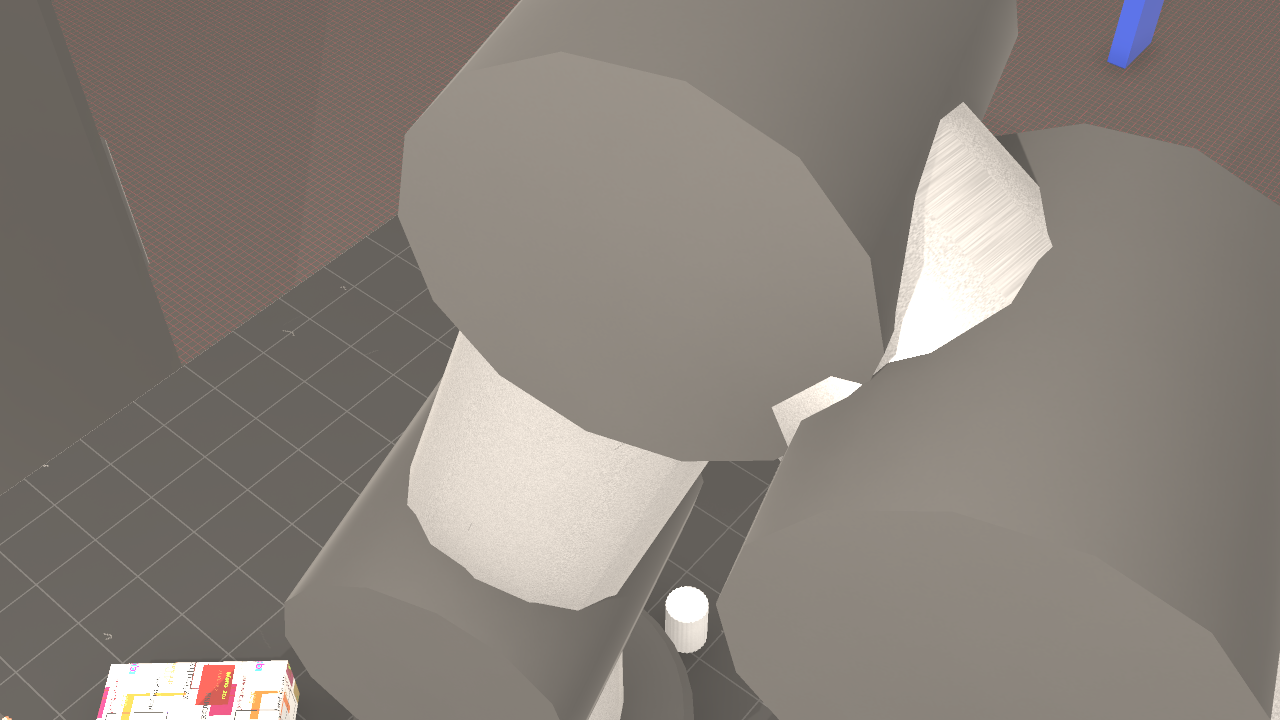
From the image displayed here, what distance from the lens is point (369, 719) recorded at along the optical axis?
477 millimetres

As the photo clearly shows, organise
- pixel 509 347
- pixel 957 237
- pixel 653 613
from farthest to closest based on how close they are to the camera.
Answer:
pixel 653 613, pixel 509 347, pixel 957 237

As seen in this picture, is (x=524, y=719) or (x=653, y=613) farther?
(x=653, y=613)

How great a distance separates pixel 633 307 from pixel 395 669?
208 mm

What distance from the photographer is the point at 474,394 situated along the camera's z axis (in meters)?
0.365

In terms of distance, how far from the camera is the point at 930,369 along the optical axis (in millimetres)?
258

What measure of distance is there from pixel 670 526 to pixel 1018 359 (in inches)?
9.37

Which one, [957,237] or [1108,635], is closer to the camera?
[1108,635]

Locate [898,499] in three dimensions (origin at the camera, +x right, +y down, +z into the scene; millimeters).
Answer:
(43, 23, 236)

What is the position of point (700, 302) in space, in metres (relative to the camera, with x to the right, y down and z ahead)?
(0.012, -0.011, 0.269)

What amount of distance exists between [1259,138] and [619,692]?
1.963m

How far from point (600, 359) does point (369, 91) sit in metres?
2.070

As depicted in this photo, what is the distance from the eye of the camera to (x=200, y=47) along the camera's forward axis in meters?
2.358

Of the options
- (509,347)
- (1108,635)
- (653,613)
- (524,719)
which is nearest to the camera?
(1108,635)

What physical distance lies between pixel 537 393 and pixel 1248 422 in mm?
144

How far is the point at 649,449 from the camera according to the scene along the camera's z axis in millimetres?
308

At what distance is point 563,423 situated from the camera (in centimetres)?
34.3

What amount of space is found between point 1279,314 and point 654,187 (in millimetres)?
127

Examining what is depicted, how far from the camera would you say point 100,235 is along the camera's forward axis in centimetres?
123.1

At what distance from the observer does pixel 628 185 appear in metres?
0.256

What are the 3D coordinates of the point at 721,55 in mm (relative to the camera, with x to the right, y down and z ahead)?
(14, -52, 241)

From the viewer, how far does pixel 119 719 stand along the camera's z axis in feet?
1.825
